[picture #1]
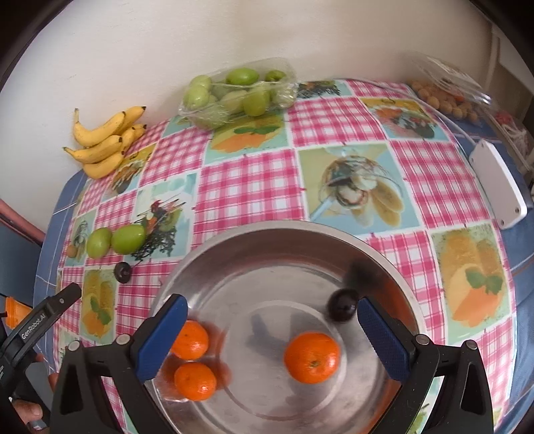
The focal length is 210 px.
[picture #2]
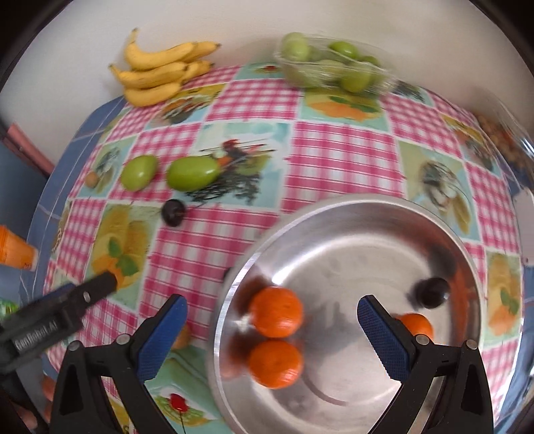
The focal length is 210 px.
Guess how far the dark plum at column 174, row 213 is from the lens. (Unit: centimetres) 17.7
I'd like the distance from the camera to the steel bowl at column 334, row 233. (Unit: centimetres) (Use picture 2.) 15.8
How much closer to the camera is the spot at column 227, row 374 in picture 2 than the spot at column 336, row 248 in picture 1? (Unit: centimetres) 3.5
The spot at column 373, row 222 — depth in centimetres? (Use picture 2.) 15.3
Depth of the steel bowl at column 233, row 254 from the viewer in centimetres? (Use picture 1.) 17.3
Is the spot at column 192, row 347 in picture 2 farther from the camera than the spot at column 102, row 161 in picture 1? no
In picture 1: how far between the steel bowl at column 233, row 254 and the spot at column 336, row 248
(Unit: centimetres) 8.4
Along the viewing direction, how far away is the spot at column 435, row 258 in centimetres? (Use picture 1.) 15.0
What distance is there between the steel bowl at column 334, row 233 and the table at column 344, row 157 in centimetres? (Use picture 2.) 9.2
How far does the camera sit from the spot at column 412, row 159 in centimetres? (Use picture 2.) 18.5
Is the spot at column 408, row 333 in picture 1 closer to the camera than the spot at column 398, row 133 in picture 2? yes
